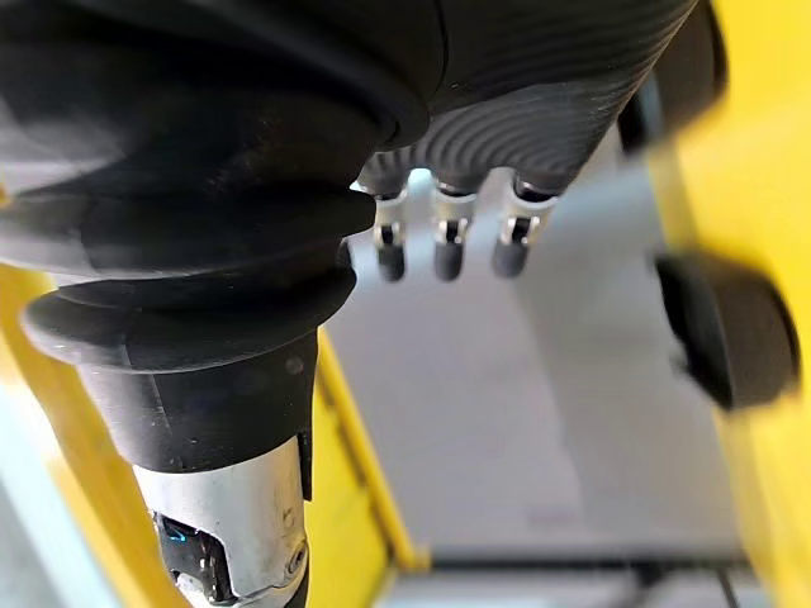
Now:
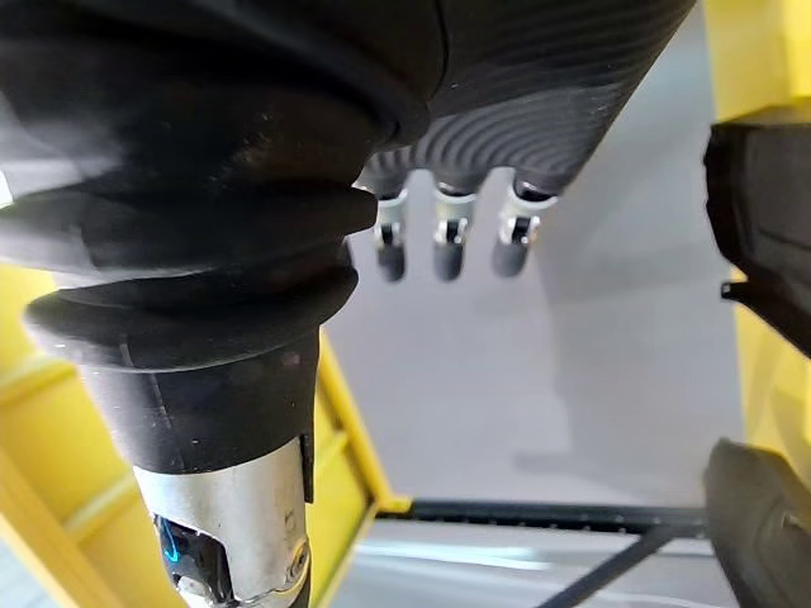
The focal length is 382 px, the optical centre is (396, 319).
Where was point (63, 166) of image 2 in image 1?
on the gripper
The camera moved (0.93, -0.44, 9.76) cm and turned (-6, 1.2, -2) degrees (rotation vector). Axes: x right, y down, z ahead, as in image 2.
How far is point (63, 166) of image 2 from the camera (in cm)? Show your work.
In image 1: it moves with the camera, so can't triangulate
Estimated depth: about 4.6 cm
